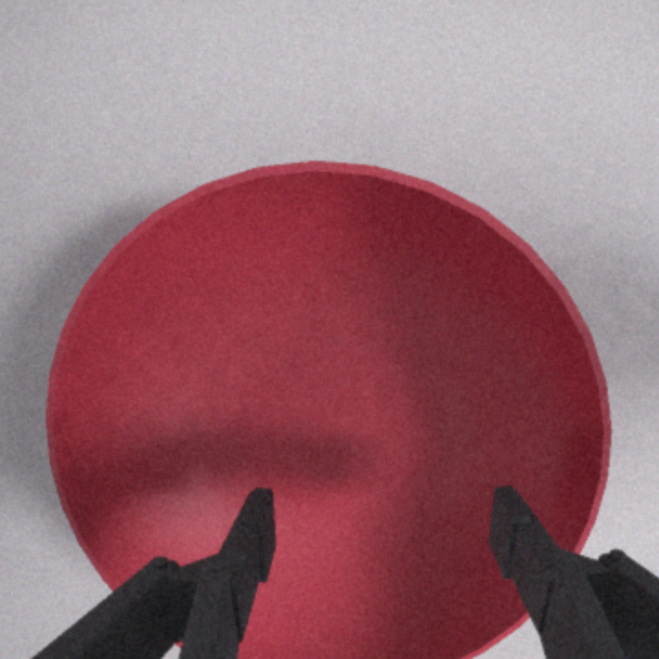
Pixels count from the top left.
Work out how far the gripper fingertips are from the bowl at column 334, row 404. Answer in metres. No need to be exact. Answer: 0.06 metres
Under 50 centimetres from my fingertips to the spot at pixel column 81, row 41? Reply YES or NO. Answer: YES
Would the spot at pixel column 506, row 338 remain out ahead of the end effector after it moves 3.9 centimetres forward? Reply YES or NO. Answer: NO
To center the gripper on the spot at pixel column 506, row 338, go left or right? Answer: right
